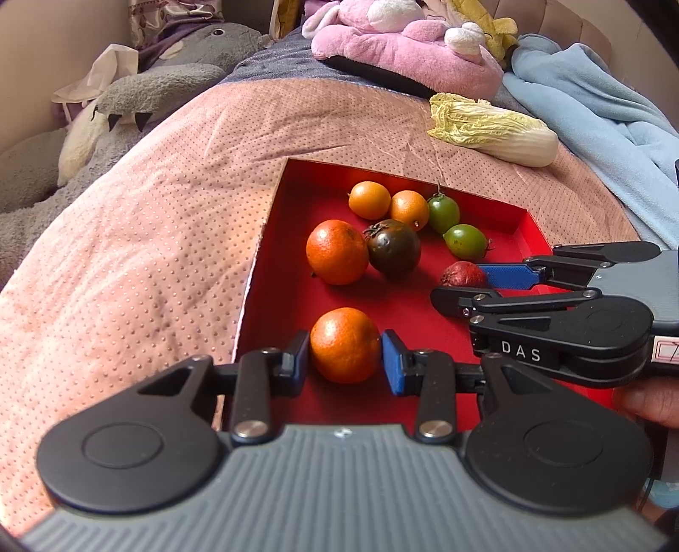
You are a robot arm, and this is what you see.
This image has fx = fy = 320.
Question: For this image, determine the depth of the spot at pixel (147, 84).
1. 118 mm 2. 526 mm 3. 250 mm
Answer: 2.

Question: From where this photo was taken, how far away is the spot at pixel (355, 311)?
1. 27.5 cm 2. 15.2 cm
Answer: 2.

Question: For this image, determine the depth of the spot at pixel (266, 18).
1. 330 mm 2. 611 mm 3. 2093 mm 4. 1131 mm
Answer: 4.

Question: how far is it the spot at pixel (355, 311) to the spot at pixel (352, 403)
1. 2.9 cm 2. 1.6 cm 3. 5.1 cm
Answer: 3.

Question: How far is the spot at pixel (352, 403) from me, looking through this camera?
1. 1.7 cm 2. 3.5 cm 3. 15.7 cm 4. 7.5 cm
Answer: 3.

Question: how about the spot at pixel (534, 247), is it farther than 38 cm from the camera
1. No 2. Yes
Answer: 1.

